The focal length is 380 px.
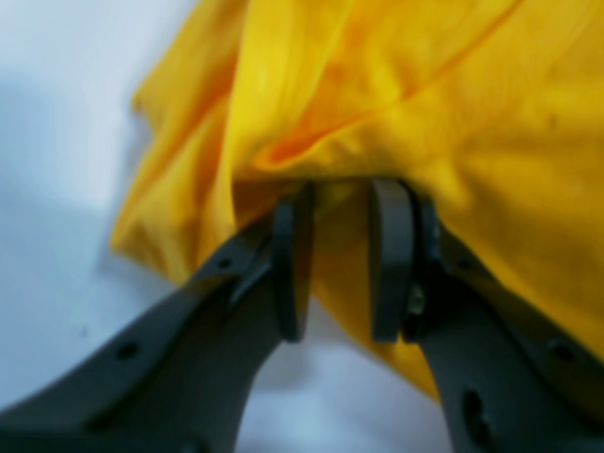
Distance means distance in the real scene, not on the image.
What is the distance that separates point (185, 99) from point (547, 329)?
107 millimetres

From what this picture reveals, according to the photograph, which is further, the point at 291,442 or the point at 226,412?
the point at 291,442

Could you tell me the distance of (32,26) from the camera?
0.12m

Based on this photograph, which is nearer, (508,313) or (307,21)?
(508,313)

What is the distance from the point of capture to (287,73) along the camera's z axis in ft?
0.34

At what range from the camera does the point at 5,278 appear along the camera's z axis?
130 millimetres

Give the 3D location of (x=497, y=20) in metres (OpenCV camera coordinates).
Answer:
(0.055, -0.058, 0.101)

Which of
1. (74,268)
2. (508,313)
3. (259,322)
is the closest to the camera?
(508,313)

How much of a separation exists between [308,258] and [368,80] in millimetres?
53

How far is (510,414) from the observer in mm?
58

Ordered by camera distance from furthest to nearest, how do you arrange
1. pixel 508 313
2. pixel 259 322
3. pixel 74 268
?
pixel 74 268 → pixel 259 322 → pixel 508 313

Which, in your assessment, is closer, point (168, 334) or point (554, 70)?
point (168, 334)

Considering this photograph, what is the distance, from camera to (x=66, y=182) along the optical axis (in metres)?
0.12

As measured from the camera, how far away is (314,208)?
0.376ft

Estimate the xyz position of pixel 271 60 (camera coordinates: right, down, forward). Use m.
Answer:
(-0.008, -0.044, 0.103)

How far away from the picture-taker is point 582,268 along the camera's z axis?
0.348 ft

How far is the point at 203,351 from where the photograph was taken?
0.07 metres

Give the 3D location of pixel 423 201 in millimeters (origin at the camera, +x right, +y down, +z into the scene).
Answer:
(30, -6, 91)

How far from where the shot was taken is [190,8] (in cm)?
11.6

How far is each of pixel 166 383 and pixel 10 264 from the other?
99 millimetres

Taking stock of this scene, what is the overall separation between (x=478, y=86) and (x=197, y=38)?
8.2 centimetres

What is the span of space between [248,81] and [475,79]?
62 mm
